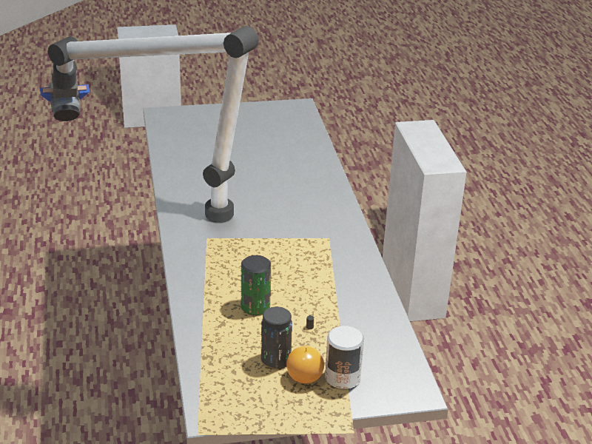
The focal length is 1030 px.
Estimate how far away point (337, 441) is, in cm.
307.5
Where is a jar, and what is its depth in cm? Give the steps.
Pixel: (276, 337)
Opposite edges: (275, 367), (277, 306)
Apparent span = √((277 − 275)² + (367 − 306)²) = 61 px
Real span ≈ 12.7 cm
Depth = focal length × real span / apparent span = 1030 × 12.7 / 61 = 214.4 cm
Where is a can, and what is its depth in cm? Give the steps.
Pixel: (344, 357)
Opposite edges: (341, 388), (346, 326)
Apparent span = √((346 − 341)² + (388 − 326)²) = 62 px
Real span ≈ 12.6 cm
Depth = focal length × real span / apparent span = 1030 × 12.6 / 62 = 209.3 cm
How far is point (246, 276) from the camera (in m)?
2.204
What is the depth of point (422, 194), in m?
3.270
